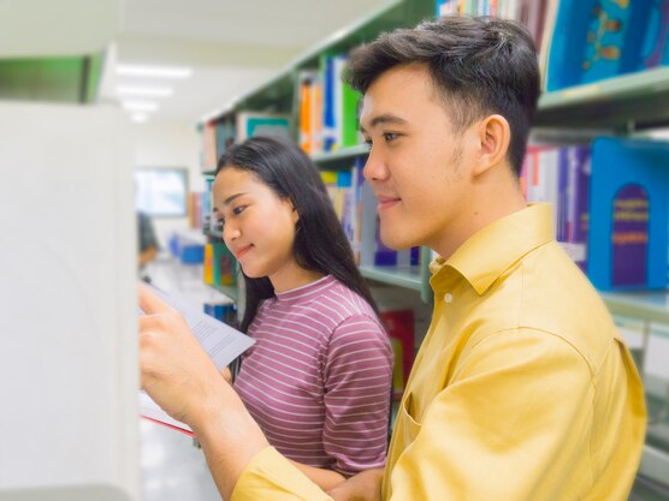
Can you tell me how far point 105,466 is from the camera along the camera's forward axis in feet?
0.87

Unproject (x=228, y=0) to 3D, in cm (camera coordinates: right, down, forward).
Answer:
(-76, -178, 414)

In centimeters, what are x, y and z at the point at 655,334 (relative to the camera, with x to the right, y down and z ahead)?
(116, 31, 213)

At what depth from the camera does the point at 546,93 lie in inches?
40.9

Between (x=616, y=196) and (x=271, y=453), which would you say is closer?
(x=271, y=453)

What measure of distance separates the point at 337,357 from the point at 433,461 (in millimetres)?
243

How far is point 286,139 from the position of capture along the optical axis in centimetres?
74

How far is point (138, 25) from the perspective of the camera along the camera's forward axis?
465cm

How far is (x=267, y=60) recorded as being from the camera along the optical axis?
5508 mm

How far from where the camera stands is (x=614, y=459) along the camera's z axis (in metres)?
0.68

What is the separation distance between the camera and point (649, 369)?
227 centimetres

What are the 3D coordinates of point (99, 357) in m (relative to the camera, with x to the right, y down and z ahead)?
(-0.11, 0.05, 0.27)

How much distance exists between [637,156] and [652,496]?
0.72 metres

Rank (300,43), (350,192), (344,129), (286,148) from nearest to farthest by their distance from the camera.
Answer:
(286,148), (350,192), (344,129), (300,43)

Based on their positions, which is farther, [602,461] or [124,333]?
[602,461]

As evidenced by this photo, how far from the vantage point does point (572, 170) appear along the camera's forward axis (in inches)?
41.5

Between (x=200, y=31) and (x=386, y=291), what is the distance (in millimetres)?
4527

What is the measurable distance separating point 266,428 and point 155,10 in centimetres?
427

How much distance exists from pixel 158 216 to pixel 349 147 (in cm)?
88

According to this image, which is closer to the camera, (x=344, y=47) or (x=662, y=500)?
(x=662, y=500)

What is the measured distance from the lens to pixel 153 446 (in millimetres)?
519

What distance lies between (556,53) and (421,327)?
0.55 m

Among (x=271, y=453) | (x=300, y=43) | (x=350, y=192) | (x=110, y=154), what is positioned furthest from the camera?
(x=300, y=43)
